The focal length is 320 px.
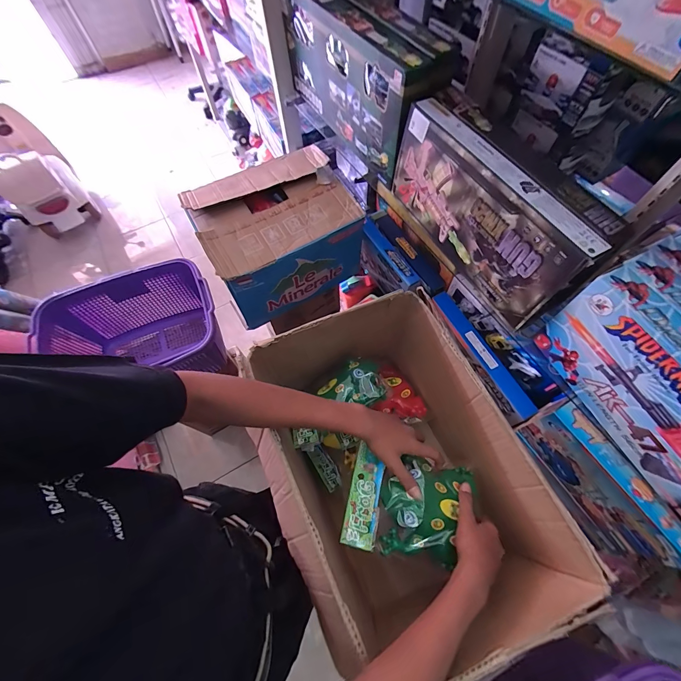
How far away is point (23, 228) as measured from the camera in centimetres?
182.5

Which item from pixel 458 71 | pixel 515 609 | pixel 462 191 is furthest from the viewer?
pixel 458 71

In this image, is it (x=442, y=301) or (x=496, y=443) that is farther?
(x=442, y=301)

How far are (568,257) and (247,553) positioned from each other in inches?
24.12

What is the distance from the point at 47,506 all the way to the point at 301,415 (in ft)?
0.855

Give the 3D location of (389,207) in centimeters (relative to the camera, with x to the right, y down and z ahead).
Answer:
(14.2, -38.6, 93.4)

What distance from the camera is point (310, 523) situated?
0.403 m

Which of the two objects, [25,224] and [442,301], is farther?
[25,224]

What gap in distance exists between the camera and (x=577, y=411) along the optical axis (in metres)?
0.582

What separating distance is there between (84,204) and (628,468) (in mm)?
2419

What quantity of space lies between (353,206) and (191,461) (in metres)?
1.146

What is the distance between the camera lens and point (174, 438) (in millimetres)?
1314

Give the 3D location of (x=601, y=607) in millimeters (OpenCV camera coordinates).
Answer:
(292, 299, 361)

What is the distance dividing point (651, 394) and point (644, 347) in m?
0.072

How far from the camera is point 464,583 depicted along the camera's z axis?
1.253ft

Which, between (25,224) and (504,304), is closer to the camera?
(504,304)

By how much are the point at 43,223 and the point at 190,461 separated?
1.631 meters

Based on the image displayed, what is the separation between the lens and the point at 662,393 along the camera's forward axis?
1.422ft

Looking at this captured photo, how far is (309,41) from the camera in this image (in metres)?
0.827

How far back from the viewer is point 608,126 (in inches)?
27.75

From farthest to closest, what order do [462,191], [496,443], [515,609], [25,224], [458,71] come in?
[25,224] > [458,71] > [462,191] > [496,443] > [515,609]

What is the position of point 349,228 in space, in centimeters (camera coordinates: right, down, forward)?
(2.2, -28.2, 81.0)

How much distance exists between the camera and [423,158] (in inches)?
25.14
